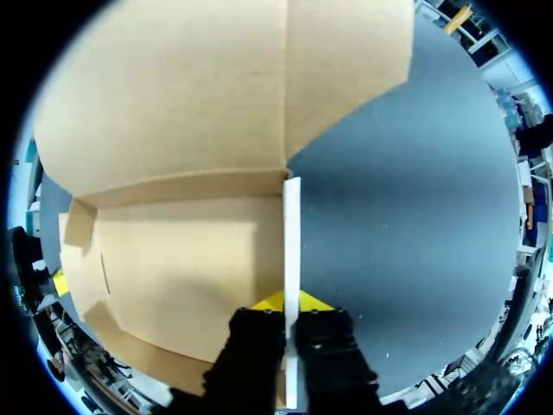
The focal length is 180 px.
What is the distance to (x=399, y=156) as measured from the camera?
109mm

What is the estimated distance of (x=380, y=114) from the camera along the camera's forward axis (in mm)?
107

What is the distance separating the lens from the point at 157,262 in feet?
0.373

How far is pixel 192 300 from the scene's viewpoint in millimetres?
109

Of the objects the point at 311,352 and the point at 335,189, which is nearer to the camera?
the point at 311,352

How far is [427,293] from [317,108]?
0.172 meters

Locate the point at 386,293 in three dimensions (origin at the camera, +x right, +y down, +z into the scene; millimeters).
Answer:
(72, 53, 113)

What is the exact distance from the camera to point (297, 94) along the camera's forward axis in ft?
0.345

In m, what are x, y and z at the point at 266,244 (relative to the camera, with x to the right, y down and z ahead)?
(-0.015, 0.015, 0.116)

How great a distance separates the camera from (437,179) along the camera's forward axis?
0.110 metres

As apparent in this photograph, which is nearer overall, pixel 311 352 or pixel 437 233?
pixel 311 352

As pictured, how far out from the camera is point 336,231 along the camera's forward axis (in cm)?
11.0

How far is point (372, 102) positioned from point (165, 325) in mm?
250

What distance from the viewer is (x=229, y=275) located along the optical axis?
115mm

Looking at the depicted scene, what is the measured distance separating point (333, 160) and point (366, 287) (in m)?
0.089

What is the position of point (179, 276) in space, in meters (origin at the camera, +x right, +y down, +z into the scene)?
(-0.080, 0.040, 0.110)

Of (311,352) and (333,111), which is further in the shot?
(333,111)

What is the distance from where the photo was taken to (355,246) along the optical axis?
0.111 m

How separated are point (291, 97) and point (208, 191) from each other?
0.283ft

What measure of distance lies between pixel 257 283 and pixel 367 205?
0.088 metres

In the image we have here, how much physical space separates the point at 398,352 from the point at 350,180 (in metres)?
0.167
